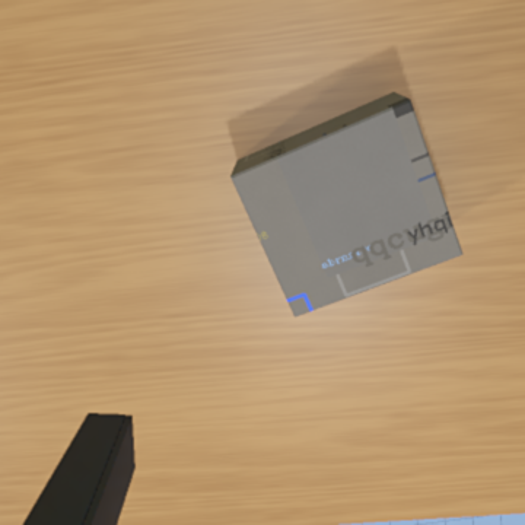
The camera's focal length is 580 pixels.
What lateral offset do the fingertips have to make up to be aligned with the surface at column 486, row 200, in cm?
=> 6.1 to the right
the move, not forward, that aims the claw at the box at column 347, row 204, in cm?
=> 0.1 to the left, 0.9 up
How much further along its pointing direction must the tool tip go to reach the level of the box at column 347, row 204, in cm? Just the number.
=> 12.7
How far forward is the surface at column 432, row 341, measured from the fingertips along where the gripper points, in cm? Just the number.
=> 16.1
Along the approach direction, how far must the gripper still advance to reach the surface at column 486, row 200, in cm? Just the number.
=> 16.0
Advance the TCP 7 cm along its approach direction: would it remain short of the surface at column 428, row 387?
=> Yes
